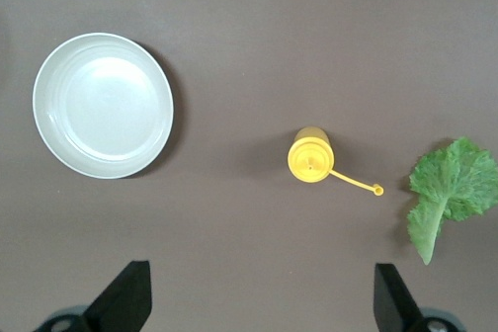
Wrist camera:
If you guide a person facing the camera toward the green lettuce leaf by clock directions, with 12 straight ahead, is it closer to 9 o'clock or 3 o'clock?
9 o'clock
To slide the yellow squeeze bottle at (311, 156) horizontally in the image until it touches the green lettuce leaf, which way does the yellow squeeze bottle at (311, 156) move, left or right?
right
